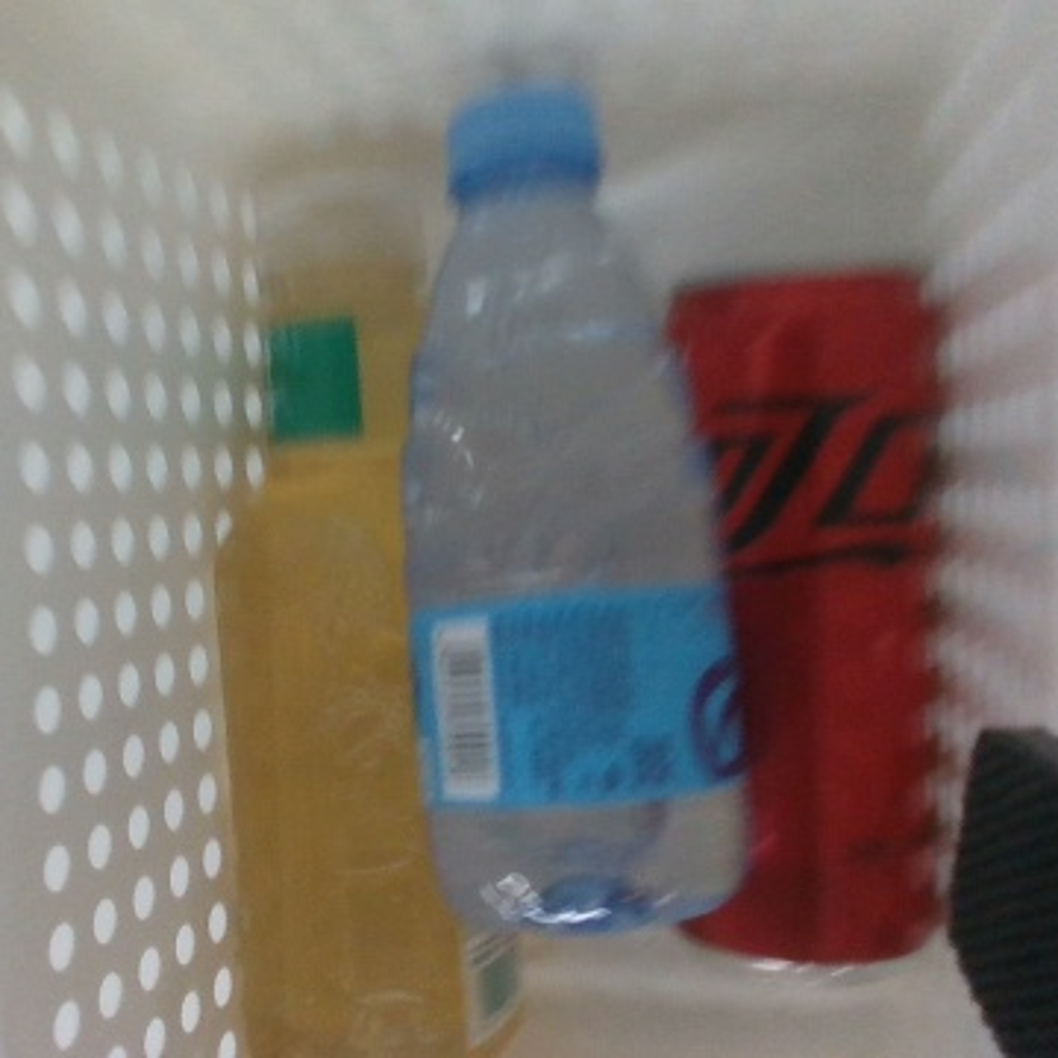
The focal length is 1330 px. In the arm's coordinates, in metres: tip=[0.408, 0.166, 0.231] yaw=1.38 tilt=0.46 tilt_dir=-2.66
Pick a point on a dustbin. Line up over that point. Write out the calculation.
Dustbin: pixel (116, 589)
Spot straight below the gripper: (608, 674)
Offset right in the picture ≈ -0.102 m
Offset up in the picture ≈ 0.016 m
Picture right, in the arm's axes = (cos(yaw), sin(yaw)) = (cos(1.38), sin(1.38)) = (0.190, 0.982)
Picture up, in the arm's axes = (-sin(yaw), cos(yaw)) = (-0.982, 0.190)
Move = offset right × picture right + offset up × picture up = -0.102 × (0.190, 0.982) + 0.016 × (-0.982, 0.190) = (-0.035, -0.097) m
New position = tip + move = (0.408, 0.166) + (-0.035, -0.097) = (0.373, 0.069) m
Distance to move = √((-0.035)² + (-0.097)²) = 0.103 m
Lined up before the move (within 0.02 m)? 0.103 ≥ 0.02, so no
